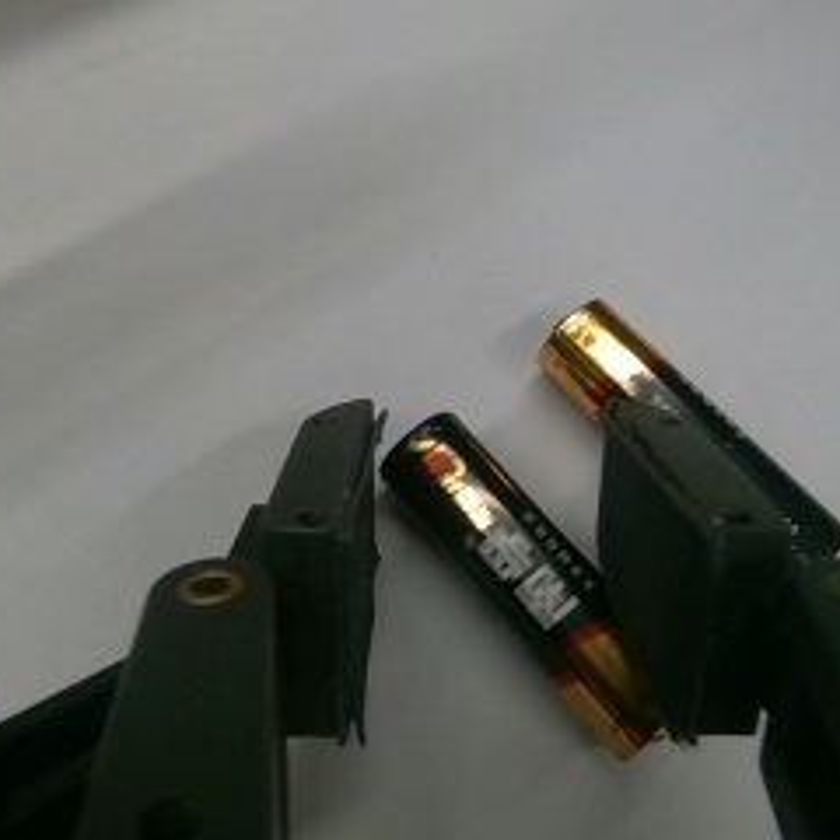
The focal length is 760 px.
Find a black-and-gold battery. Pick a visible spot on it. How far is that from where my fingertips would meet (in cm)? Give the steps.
Where the fingertips would meet: pixel (482, 463), depth ≈ 11.2 cm
Black-and-gold battery: pixel (523, 575), depth ≈ 10.2 cm
Forward = object depth − fingertip depth = 10.2 − 11.2 = -1.0 cm
Right of the fingertips ≈ 0.5 cm
Down from the fingertips ≈ 1.5 cm
Total distance = √(forward² + right² + down²) = √((-1.0)² + 0.5² + 1.5²) = 1.9 cm
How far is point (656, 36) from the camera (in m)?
0.160
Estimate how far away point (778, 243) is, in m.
0.137
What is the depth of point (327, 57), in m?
0.152
